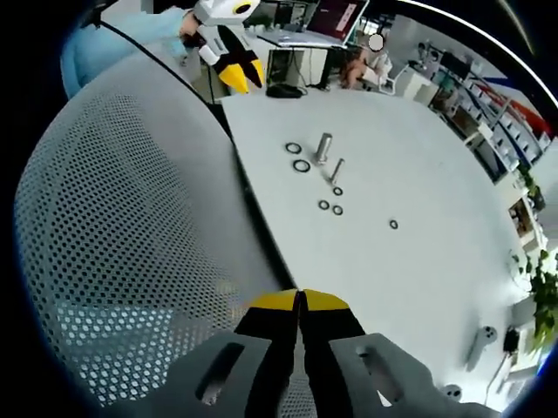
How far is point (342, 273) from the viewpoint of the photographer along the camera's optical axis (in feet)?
0.826

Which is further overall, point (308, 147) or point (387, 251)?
point (308, 147)

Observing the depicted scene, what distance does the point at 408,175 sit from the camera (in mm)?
378

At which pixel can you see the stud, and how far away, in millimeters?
[336,171], 307 millimeters

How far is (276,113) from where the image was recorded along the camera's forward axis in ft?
1.421

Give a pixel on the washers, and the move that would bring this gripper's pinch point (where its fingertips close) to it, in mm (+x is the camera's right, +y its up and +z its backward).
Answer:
[302,166], offset (14, 138, -215)

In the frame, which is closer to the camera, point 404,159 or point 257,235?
point 257,235

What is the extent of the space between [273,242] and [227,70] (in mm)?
254

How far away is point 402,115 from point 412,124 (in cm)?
5.6

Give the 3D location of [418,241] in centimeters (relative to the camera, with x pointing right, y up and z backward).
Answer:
(25.5, -6.2, -29.1)

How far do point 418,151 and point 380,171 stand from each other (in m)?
0.233

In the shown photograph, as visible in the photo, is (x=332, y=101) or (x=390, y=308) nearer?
(x=390, y=308)

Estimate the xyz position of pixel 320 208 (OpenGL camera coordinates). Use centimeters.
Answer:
(5.2, 0.2, -30.1)

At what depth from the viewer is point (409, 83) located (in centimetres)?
232.8

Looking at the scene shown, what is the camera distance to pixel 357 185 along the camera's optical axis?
1.106 feet

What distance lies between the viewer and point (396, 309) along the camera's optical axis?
22.6cm

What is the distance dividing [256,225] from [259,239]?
0.028m

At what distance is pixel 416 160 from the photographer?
418 mm

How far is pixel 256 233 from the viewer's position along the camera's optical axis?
11.05 inches
